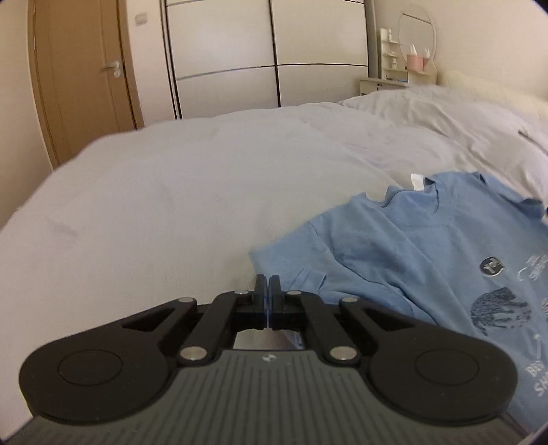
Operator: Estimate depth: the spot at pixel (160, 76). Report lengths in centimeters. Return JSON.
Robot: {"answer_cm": 160.1}
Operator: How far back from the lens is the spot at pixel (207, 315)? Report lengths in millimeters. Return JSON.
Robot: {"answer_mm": 81}
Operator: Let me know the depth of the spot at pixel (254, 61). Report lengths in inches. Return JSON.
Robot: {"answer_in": 67.2}
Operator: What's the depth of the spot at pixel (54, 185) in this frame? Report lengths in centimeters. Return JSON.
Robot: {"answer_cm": 49.1}
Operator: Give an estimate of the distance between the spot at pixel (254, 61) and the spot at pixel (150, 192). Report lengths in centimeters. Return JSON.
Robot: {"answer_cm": 176.6}
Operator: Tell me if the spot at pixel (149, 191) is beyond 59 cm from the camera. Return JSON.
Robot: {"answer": false}
